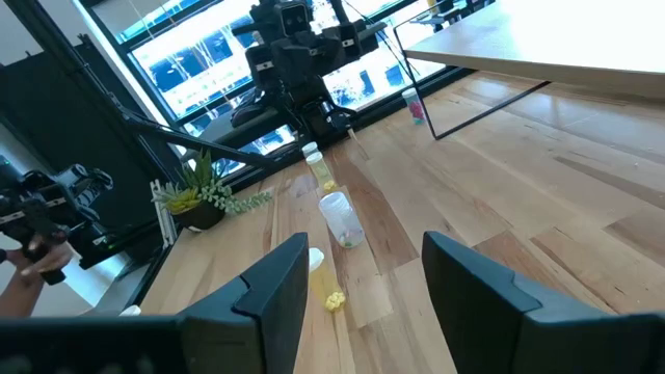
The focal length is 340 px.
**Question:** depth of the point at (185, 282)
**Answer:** 19.6 inches.

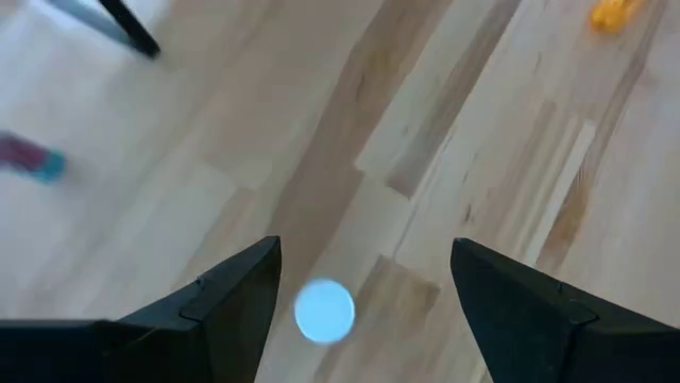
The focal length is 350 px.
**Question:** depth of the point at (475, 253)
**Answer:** 3.7 inches.

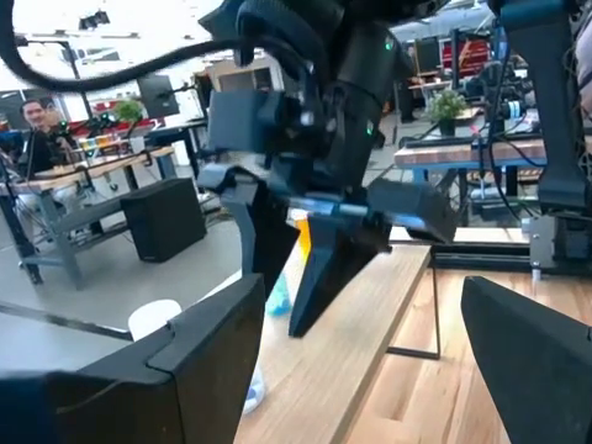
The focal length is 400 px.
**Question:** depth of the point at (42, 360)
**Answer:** 89.4 inches.

